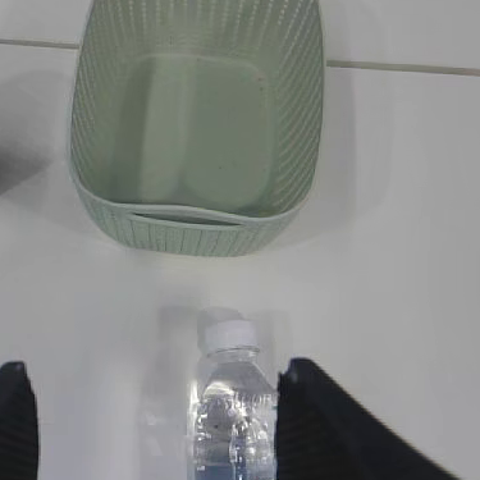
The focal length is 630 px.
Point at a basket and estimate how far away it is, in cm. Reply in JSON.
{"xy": [200, 88], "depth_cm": 50.0}
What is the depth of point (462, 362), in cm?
41.7
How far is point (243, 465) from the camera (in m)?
0.34
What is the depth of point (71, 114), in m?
0.39
